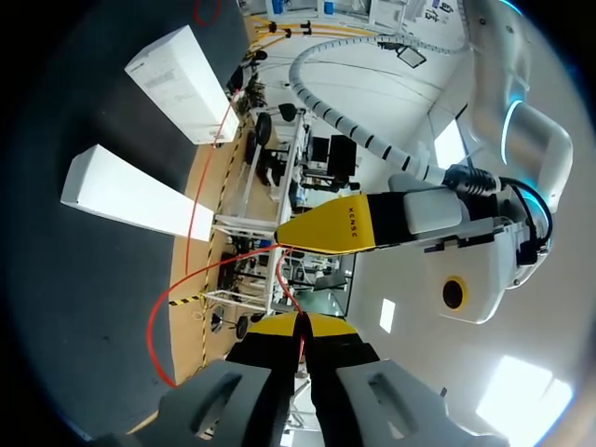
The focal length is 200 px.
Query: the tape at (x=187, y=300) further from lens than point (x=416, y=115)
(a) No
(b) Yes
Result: a
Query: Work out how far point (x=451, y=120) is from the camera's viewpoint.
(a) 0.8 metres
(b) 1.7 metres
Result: b
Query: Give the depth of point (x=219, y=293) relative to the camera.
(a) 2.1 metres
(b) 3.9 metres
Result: a
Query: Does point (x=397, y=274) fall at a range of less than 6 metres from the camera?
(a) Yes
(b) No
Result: a
